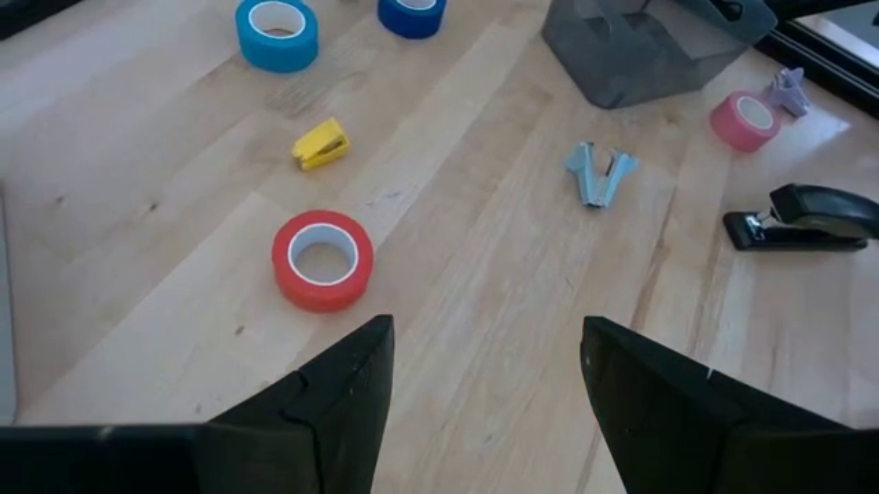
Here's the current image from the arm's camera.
Operator: What distance is the stapler @ (805, 218) from the camera at? Give it in mm. Reply in plain English.
Robot: The camera is separated from the stapler @ (805, 218) by 361 mm.
Operator: Lateral shift needed to align the end effector with the red roll @ (323, 258)? Give it in mm. Reply in plain English.
Robot: I need to move sideways to line up with the red roll @ (323, 258), and the move is 90 mm left.
Operator: Find the left/right offset of the stapler @ (805, 218) relative to the tips of the gripper. Give it in mm. Reply in plain English.
Robot: Centering the tool tip on the stapler @ (805, 218) calls for a sideways translation of 286 mm right.
